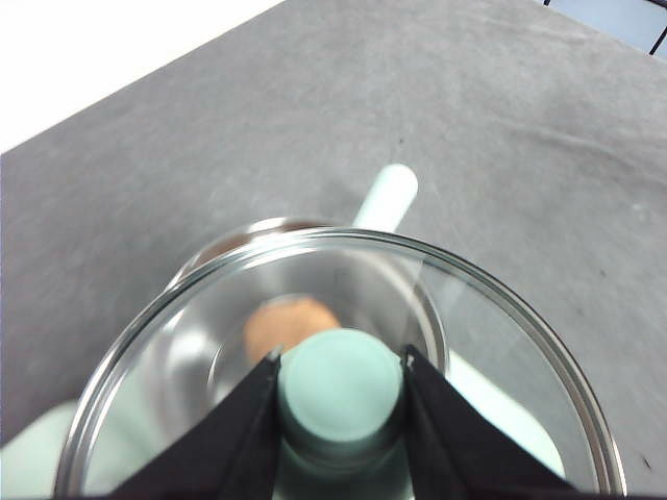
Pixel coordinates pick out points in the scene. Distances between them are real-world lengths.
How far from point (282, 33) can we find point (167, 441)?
1.936ft

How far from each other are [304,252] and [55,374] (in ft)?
0.976

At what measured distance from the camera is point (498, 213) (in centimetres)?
48.1

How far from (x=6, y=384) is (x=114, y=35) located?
364 millimetres

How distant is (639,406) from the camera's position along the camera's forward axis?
37.9cm

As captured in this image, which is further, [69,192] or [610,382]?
[69,192]

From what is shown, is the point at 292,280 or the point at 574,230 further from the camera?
the point at 574,230

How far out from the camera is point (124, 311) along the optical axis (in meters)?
0.401

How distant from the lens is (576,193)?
0.501 m

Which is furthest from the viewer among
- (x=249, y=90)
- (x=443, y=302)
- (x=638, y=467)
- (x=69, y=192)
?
(x=249, y=90)

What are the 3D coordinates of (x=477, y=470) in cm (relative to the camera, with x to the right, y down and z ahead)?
(2.0, 3.3, 7.1)

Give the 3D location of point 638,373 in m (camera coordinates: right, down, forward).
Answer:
(0.246, 0.102, 0.394)

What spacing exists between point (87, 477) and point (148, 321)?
48 millimetres

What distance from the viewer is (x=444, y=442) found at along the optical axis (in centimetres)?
8.1

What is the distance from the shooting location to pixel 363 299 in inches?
7.17

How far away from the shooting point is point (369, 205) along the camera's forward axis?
0.332 metres

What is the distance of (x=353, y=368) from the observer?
0.107m
